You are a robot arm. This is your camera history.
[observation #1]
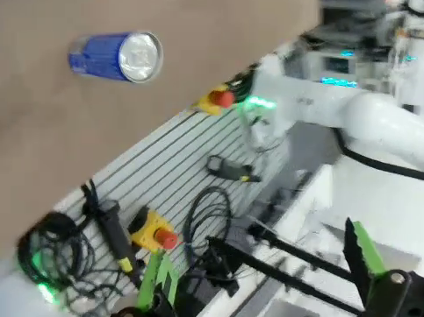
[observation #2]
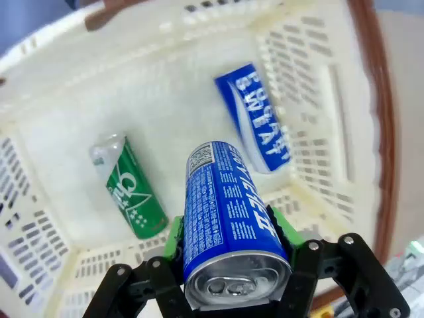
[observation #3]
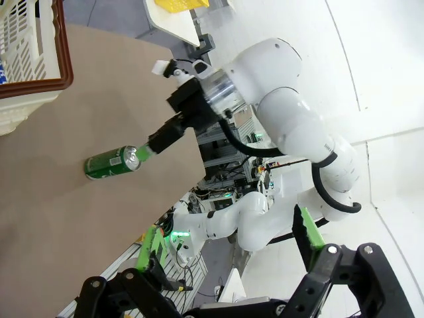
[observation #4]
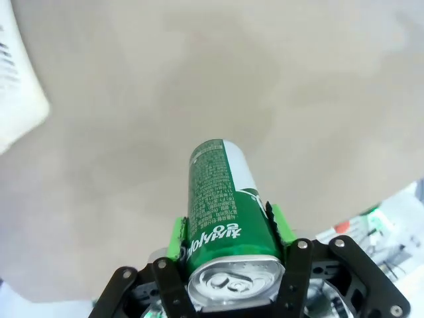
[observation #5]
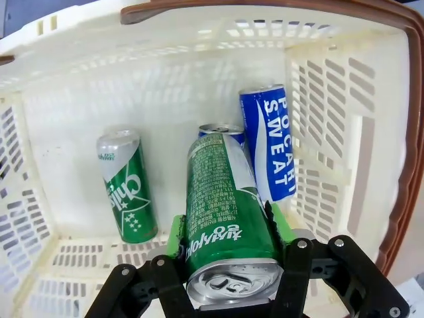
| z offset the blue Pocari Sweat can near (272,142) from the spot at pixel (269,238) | 0.136 m |
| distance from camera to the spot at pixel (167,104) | 0.278 m |
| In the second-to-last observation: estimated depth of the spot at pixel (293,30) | 0.233 m |
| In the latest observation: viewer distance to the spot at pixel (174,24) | 0.106 m |
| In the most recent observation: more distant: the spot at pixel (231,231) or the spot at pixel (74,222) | the spot at pixel (74,222) |
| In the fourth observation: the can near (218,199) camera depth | 0.138 m |
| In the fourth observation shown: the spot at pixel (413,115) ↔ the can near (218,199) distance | 0.394 m |
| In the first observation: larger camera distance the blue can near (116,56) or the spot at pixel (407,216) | the spot at pixel (407,216) |
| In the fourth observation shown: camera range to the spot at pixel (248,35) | 0.233 m |
